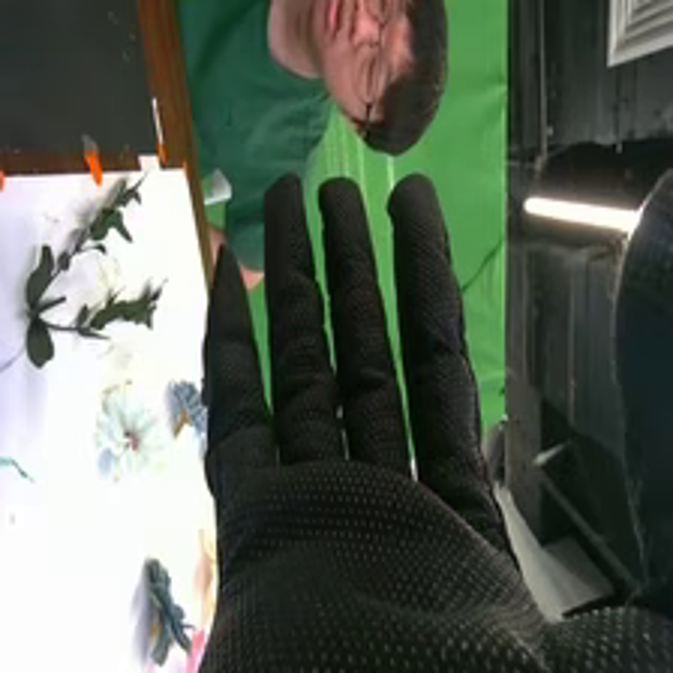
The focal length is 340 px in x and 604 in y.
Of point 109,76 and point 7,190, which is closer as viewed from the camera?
point 7,190

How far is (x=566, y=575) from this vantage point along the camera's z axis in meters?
2.74

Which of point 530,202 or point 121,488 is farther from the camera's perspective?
point 530,202

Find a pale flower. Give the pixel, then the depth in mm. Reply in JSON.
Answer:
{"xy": [130, 431], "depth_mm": 232}

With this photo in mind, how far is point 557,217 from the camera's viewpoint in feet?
6.72

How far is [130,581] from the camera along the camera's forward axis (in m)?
0.21

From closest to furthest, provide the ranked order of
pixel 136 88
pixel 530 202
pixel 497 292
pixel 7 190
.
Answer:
pixel 7 190 → pixel 136 88 → pixel 497 292 → pixel 530 202

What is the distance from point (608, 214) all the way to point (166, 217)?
2.15m

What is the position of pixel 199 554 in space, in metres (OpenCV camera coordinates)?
(-0.132, 0.117, 0.318)

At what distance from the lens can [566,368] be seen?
212.9 centimetres

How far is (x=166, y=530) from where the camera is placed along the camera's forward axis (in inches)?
10.40

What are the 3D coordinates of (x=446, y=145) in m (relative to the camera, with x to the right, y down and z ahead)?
(0.422, -0.421, 1.344)

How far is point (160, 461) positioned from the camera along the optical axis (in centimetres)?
26.7

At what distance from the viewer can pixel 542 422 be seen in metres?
2.55

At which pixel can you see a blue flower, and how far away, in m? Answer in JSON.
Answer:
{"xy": [187, 407], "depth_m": 0.294}

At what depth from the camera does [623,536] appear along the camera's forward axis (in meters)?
2.10

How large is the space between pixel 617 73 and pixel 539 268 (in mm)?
738

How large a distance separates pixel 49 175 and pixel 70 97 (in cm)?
4.4

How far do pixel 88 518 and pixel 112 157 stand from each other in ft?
0.49
